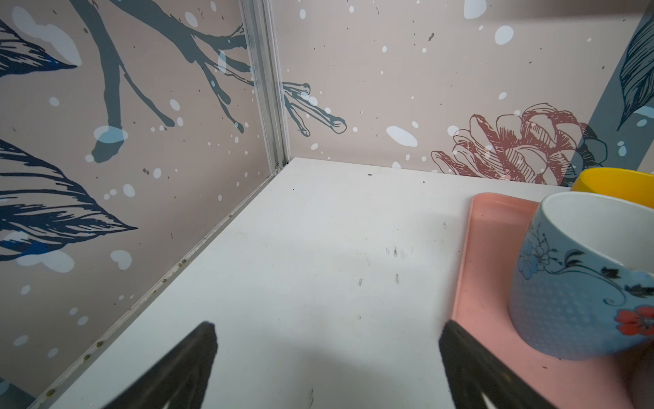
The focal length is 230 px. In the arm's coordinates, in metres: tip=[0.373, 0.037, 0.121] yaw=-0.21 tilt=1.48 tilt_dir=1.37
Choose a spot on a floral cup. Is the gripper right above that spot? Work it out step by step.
Floral cup: pixel (583, 284)
Where the gripper would land: below the picture
Gap right in the picture ~ 0.153 m
Gap up in the picture ~ 0.036 m
Picture right, in the arm's axes = (cos(yaw), sin(yaw)) = (cos(-0.21), sin(-0.21)) = (0.978, -0.208)
Picture up, in the arm's axes = (-sin(yaw), cos(yaw)) = (0.208, 0.978)
Move = gap right * picture right + gap up * picture up = 0.153 * (0.978, -0.208) + 0.036 * (0.208, 0.978) = (0.157, 0.003) m
Target = tip + move = (0.373, 0.037) + (0.157, 0.003) = (0.530, 0.040) m
Distance to move = sqrt(0.157**2 + 0.003**2) = 0.157 m
Lined up (within 0.02 m)? 0.157 >= 0.02, so no
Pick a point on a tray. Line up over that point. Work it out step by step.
Tray: pixel (485, 247)
Where the gripper would land: below the picture
Gap right in the picture ~ 0.189 m
Gap up in the picture ~ 0.149 m
Picture right, in the arm's axes = (cos(yaw), sin(yaw)) = (cos(-0.21), sin(-0.21)) = (0.978, -0.208)
Picture up, in the arm's axes = (-sin(yaw), cos(yaw)) = (0.208, 0.978)
Move = gap right * picture right + gap up * picture up = 0.189 * (0.978, -0.208) + 0.149 * (0.208, 0.978) = (0.216, 0.106) m
Target = tip + move = (0.373, 0.037) + (0.216, 0.106) = (0.589, 0.143) m
Distance to move = sqrt(0.216**2 + 0.106**2) = 0.241 m
Lined up already (within 0.02 m)? 0.241 >= 0.02, so no
